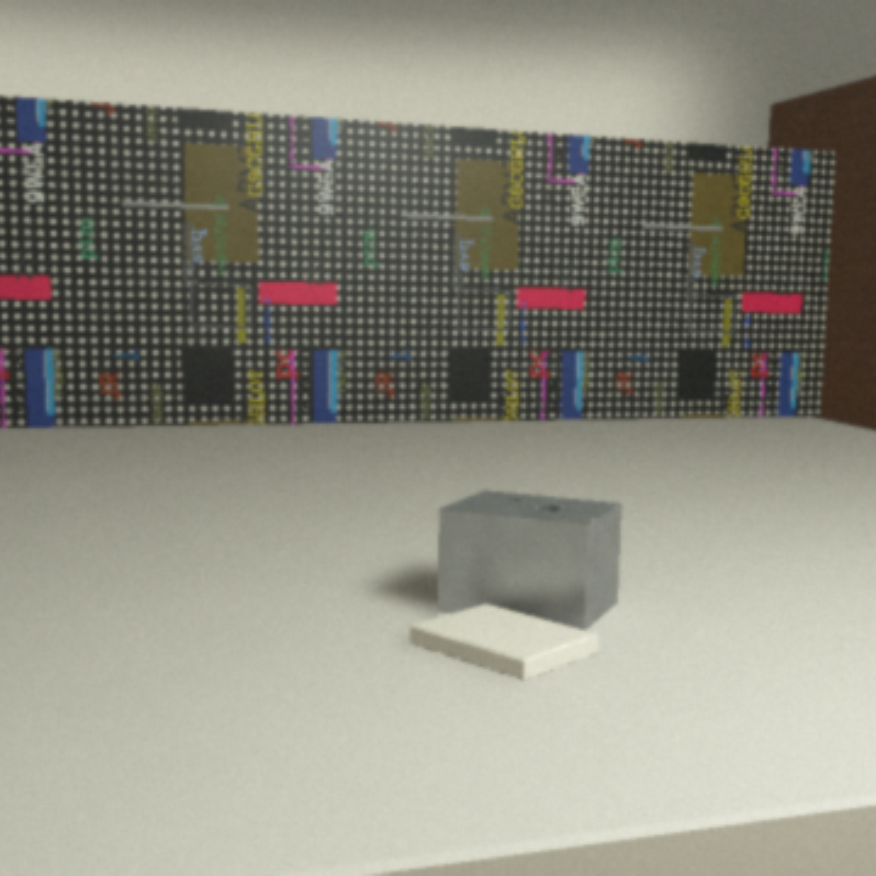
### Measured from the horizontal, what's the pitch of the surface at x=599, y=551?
90°

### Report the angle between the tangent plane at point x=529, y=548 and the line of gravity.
0°

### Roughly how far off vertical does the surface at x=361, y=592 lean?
90°

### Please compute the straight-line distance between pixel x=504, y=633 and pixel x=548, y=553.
45 millimeters

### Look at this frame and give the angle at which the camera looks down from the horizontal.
8°

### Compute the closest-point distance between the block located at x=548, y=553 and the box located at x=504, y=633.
4 millimeters

